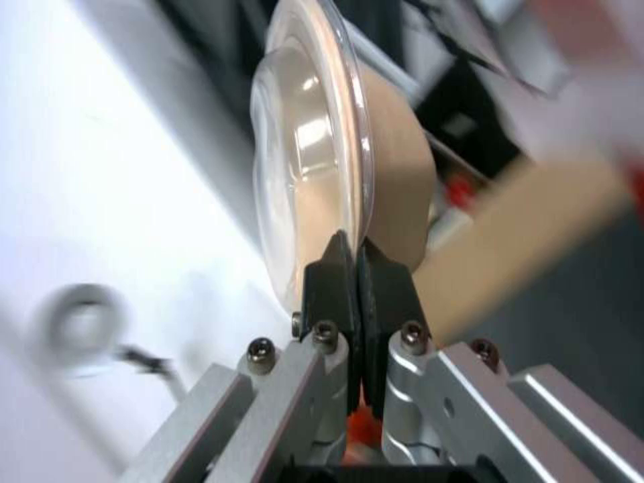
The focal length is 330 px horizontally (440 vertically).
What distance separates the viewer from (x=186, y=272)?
78.3cm

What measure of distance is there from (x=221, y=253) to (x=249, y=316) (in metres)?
0.131

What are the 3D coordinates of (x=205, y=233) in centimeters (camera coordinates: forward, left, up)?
(74.2, 27.0, 1.2)

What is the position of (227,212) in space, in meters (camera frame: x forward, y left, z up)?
(0.727, 0.215, 0.048)

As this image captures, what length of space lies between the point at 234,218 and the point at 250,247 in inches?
2.45

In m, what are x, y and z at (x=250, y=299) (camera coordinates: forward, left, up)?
(0.756, 0.170, -0.102)

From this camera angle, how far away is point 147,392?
94.6 cm

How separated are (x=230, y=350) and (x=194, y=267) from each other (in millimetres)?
179

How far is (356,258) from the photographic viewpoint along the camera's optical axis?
4.96 inches

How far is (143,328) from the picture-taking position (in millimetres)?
855

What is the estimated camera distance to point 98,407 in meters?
0.964

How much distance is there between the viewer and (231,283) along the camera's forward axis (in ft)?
2.494

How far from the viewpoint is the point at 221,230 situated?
0.732 m

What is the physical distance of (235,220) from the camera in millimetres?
735

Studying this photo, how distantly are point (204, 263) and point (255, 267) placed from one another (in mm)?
127

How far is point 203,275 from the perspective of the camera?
773 millimetres
